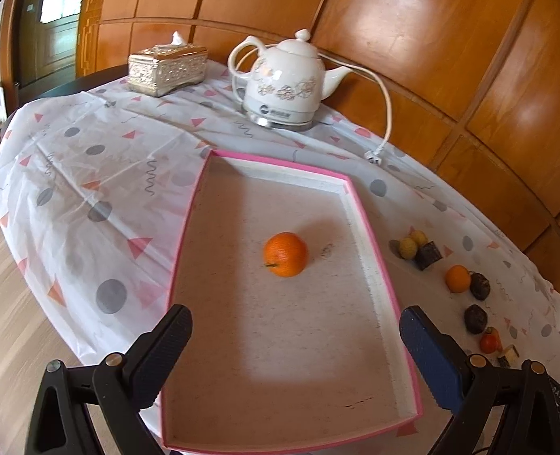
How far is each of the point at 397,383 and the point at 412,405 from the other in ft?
0.09

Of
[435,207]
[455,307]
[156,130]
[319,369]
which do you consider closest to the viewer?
[319,369]

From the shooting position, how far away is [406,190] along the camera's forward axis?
1.242 ft

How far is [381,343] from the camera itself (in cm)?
19.9

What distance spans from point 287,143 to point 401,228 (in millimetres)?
220

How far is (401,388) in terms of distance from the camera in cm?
15.9

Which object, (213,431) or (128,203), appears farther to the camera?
(128,203)

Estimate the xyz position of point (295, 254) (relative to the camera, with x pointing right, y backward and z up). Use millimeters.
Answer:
(13, -202, -22)

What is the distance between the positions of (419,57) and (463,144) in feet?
0.69

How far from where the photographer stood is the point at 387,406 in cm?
15.6

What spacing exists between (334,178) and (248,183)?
114 millimetres

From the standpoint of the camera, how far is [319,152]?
364 mm

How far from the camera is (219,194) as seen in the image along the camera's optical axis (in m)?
0.27

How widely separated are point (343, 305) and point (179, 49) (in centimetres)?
58.5

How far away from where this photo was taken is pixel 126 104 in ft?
1.27

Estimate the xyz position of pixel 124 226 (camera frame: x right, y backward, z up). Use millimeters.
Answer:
(-155, -212, 2)

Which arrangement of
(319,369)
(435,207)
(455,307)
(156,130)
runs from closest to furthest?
(319,369)
(455,307)
(156,130)
(435,207)

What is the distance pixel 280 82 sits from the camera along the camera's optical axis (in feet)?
1.23

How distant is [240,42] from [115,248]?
60.0 centimetres

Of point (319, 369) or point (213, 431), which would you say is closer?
point (213, 431)

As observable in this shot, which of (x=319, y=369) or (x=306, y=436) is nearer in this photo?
(x=306, y=436)

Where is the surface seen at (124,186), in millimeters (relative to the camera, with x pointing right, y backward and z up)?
(-183, -247, 48)

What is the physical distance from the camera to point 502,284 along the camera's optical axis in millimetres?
343
